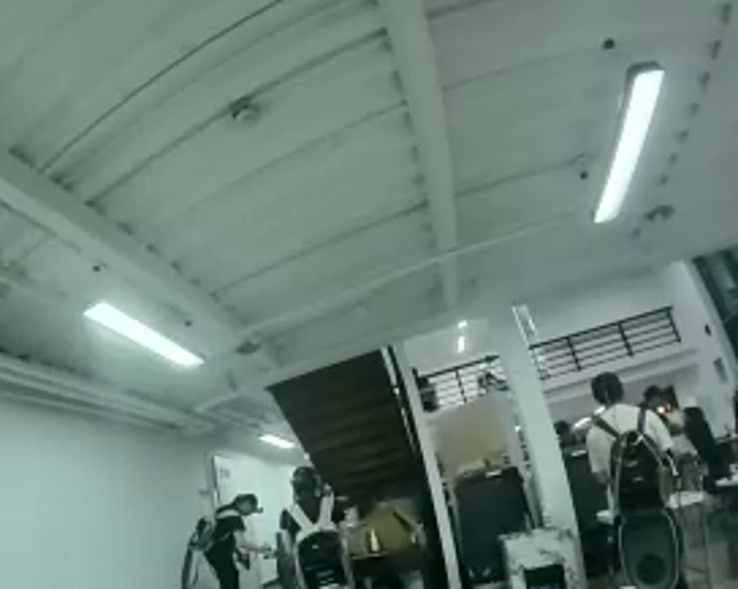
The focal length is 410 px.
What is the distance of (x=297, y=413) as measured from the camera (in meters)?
4.46

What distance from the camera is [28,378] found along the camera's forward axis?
85.47 inches

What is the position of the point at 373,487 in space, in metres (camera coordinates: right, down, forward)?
(0.147, 2.117, 4.419)

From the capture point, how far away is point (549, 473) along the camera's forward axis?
311.5 centimetres

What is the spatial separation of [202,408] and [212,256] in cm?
200.1

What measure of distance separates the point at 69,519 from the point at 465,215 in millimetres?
3805

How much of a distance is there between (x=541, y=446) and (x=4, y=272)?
12.850 ft

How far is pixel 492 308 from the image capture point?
3.86m

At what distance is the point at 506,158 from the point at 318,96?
1.26 m

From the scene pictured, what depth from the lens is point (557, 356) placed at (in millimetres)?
8368

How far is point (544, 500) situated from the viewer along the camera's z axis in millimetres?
3037

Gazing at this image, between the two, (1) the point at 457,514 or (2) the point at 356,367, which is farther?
(2) the point at 356,367

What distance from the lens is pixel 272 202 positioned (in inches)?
94.54

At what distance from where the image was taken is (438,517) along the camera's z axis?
3.35 m

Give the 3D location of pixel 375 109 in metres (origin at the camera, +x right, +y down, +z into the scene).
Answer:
(0.067, -0.893, 2.130)

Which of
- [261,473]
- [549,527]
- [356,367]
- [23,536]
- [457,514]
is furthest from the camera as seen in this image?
[261,473]

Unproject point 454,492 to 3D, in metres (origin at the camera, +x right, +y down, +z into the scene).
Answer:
(0.846, 1.667, 3.507)

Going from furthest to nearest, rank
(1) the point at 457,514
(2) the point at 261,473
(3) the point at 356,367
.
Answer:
(2) the point at 261,473 → (3) the point at 356,367 → (1) the point at 457,514

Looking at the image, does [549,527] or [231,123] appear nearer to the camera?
[231,123]

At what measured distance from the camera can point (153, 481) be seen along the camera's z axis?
3.52 meters

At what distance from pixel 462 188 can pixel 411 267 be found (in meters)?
0.60

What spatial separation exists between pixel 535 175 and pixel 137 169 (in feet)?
7.80

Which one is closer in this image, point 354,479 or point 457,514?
point 457,514
